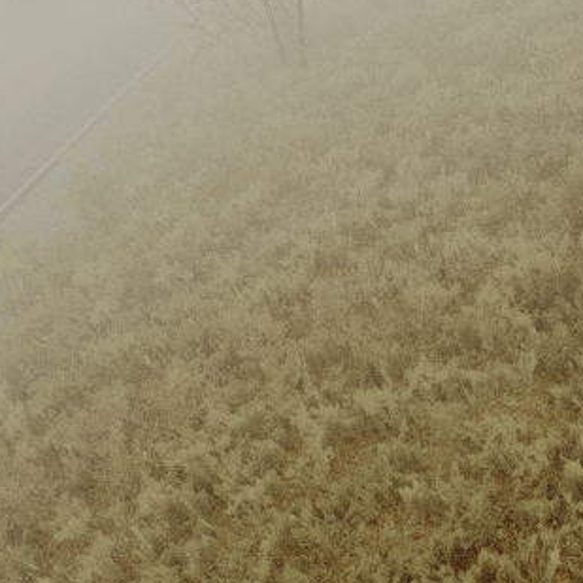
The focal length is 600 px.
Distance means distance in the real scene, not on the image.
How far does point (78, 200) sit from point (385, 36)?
7194mm

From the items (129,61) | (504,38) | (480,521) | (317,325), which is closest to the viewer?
(480,521)

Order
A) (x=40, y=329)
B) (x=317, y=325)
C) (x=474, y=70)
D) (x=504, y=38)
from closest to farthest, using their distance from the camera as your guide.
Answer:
(x=317, y=325), (x=40, y=329), (x=474, y=70), (x=504, y=38)

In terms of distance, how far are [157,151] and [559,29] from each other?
7.60m

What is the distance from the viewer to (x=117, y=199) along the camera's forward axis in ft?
38.6

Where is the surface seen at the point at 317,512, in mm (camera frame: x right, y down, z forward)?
(204, 1790, 4717)

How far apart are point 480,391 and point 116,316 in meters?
4.48

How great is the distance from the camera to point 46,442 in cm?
632

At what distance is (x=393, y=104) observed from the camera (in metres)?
10.3

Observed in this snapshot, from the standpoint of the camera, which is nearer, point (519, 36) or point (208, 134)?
point (519, 36)

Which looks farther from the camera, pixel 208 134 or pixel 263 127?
pixel 208 134

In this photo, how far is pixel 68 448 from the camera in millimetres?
5738

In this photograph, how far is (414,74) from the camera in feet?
33.8

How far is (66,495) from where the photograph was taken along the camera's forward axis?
5384 mm

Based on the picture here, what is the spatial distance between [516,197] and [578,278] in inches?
69.3

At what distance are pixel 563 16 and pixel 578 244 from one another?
6.52 m

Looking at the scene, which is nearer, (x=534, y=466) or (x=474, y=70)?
(x=534, y=466)

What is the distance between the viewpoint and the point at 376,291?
21.8 ft

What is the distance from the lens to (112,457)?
538 centimetres

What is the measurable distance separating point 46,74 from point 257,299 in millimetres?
27017

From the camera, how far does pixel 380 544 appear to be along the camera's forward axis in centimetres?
431

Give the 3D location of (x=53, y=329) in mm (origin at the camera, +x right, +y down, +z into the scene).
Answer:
(-3407, 566, 8434)

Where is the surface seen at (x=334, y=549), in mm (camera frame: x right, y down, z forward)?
(295, 1808, 4056)
